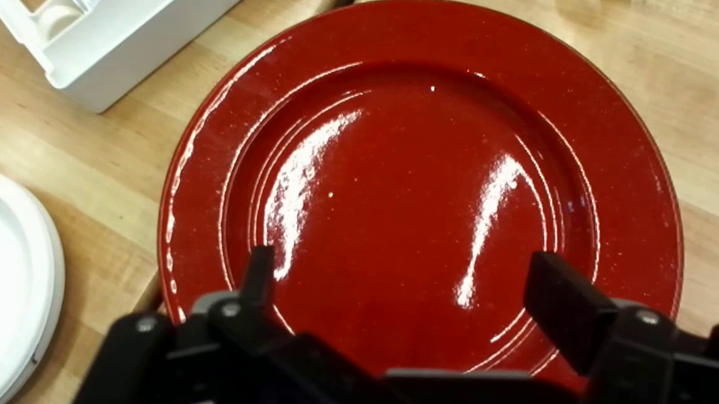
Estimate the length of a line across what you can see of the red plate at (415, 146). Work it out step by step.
Real size: about 25.9 cm
Edge pixels: (169, 173), (675, 201)
Size in the image = sqrt((675 - 169)^2 + (201 - 173)^2) = 507 px
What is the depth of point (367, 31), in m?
0.27
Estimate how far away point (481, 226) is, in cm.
25.0
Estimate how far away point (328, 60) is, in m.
0.27
